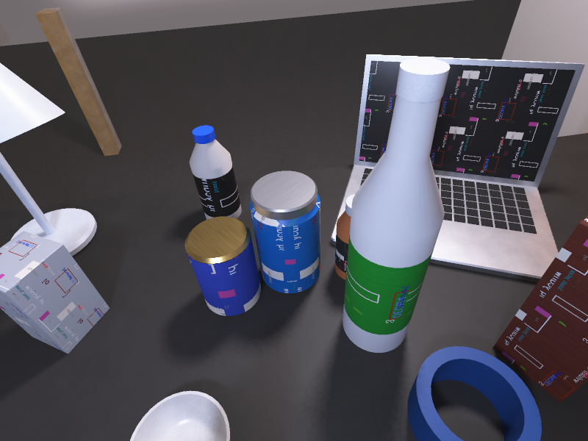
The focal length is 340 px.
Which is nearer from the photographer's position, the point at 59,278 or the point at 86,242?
the point at 59,278

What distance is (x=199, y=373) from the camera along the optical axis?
1.260ft

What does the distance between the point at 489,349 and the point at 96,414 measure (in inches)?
16.92

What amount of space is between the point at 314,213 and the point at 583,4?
3.632 feet

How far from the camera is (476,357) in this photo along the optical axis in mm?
333

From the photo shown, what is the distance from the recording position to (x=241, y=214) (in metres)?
0.581

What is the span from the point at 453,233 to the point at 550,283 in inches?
8.37

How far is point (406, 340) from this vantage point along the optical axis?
1.312 feet

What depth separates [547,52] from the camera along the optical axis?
106.7cm

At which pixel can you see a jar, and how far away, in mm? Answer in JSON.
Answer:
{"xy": [287, 230], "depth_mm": 373}

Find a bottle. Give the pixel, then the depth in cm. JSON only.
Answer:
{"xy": [214, 175], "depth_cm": 50.0}

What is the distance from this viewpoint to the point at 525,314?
0.332 metres

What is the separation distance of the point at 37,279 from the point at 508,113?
2.198ft

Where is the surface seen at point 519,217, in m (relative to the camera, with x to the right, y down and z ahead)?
(0.342, -0.004, 0.522)

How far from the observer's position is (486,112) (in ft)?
1.802

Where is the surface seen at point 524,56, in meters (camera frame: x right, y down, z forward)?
(0.773, -0.549, 1.155)

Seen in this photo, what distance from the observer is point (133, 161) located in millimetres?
1906

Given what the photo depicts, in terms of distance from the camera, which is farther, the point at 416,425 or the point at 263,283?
the point at 263,283

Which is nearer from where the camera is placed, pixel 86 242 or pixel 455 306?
pixel 455 306

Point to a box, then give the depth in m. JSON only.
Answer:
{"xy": [48, 291], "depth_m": 0.367}
